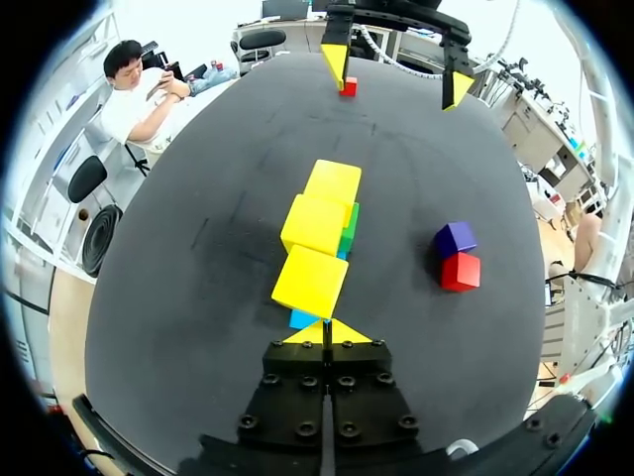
[request] distance from the green cube at (349, 232) to the red cube at (461, 268)? (in centimetres)
[reply] 11.7 cm
[request] What's the actual width across the yellow cube at (309, 285)? (in centimetres)
[reply] 3.0 cm
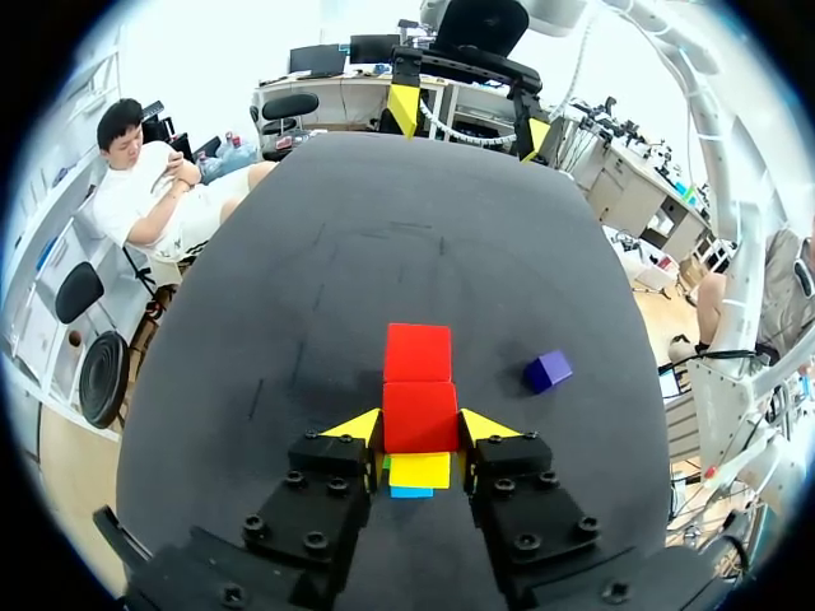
[request] distance from the purple cube at (550, 368) to the top red cube at (417, 350)? (in centimetres)
[reply] 16.5 cm
[request] What's the actual width across the top red cube at (417, 350)? (in centimetres)
[reply] 3.0 cm
